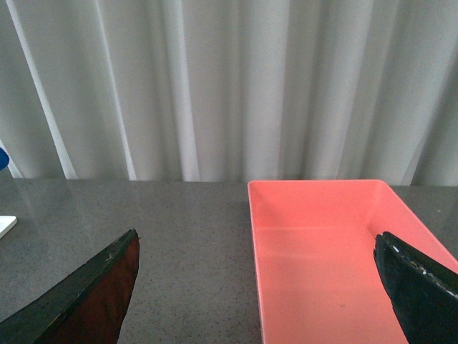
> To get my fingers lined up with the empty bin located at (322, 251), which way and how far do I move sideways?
right 15.3 centimetres
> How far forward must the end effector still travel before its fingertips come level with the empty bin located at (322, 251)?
approx. 28.6 centimetres
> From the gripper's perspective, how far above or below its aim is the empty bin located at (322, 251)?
down 29.1 centimetres
